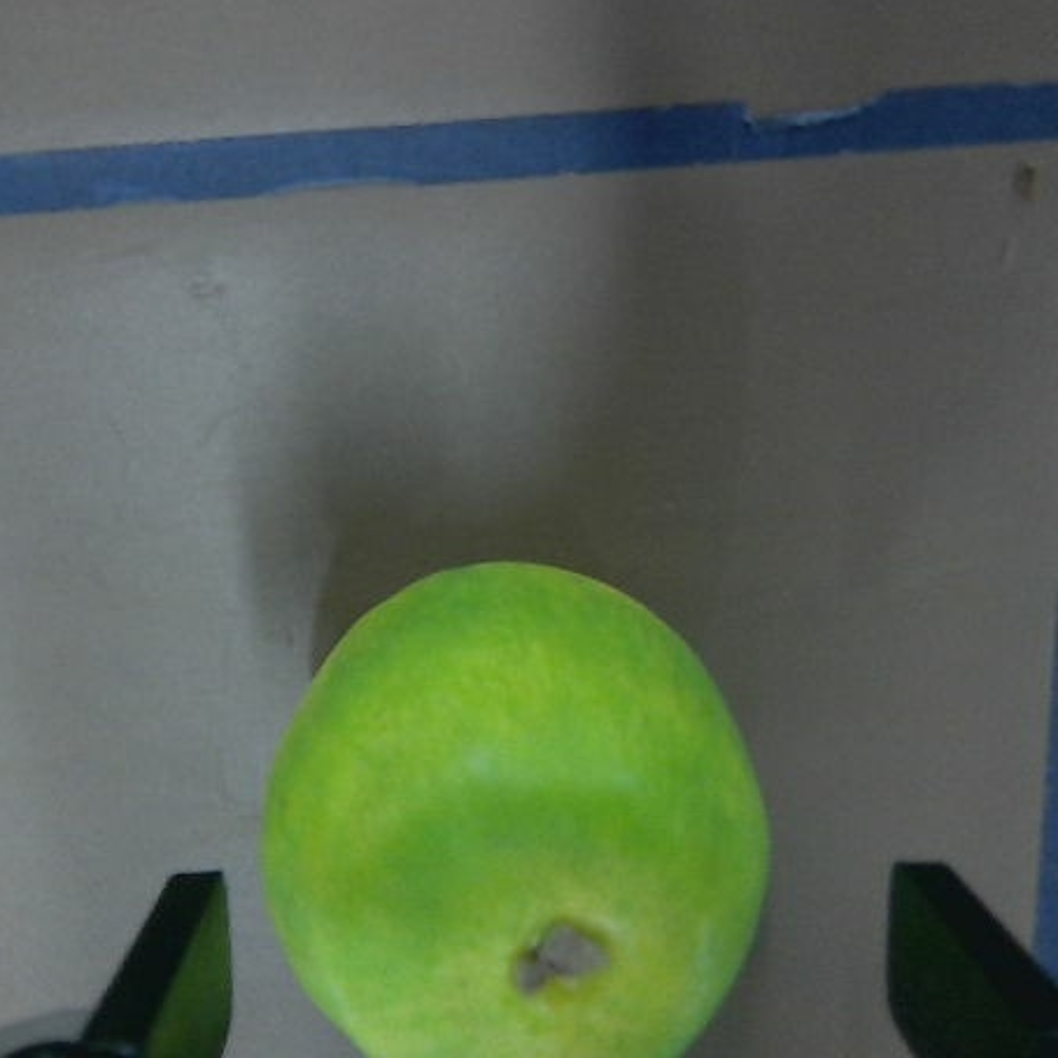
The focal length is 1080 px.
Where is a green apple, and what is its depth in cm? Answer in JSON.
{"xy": [516, 819], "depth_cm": 14.4}
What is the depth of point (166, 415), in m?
0.195
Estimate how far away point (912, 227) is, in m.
0.188
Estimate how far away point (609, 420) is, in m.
0.196
